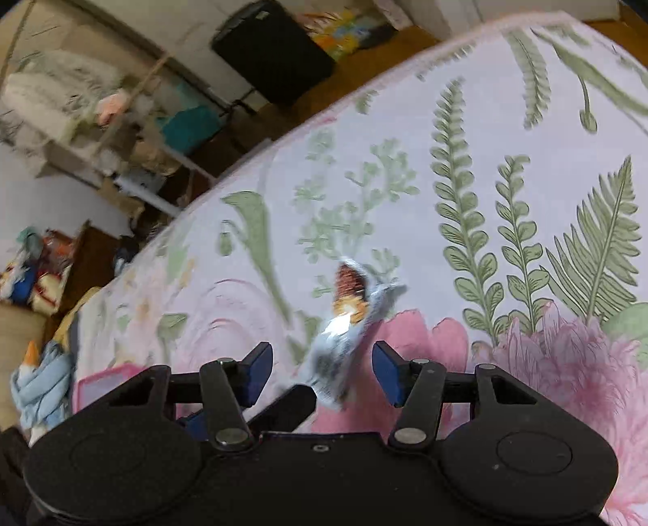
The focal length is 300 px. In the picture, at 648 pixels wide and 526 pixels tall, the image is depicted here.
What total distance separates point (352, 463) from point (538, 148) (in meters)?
0.242

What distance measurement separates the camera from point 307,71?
125.3 centimetres

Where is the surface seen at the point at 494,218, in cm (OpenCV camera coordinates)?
(11.8, -3.2, 18.6)

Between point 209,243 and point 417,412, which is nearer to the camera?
point 417,412

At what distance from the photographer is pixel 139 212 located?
5.383 feet

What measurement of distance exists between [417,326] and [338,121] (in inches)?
10.15

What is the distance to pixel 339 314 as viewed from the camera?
19.8 centimetres

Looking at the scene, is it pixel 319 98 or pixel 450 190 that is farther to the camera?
pixel 319 98

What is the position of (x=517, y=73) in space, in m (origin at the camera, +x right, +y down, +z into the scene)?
(0.189, -0.189, 0.209)

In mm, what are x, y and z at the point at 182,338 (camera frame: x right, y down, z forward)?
(-187, 98, 361)

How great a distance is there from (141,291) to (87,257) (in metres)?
0.921

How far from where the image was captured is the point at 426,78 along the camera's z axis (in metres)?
0.280

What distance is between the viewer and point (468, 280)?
18.3 cm

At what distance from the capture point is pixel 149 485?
36 millimetres

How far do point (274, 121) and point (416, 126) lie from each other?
1.299 m

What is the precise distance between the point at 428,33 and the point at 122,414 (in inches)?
61.33

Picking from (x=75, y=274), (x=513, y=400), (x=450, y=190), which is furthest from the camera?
(x=75, y=274)

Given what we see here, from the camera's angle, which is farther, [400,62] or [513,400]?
[400,62]

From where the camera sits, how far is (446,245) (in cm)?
20.0

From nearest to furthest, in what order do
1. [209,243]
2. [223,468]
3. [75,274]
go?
[223,468] → [209,243] → [75,274]

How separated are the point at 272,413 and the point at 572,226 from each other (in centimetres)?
21.0

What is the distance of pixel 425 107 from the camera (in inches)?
10.35

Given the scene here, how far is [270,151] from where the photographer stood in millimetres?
411
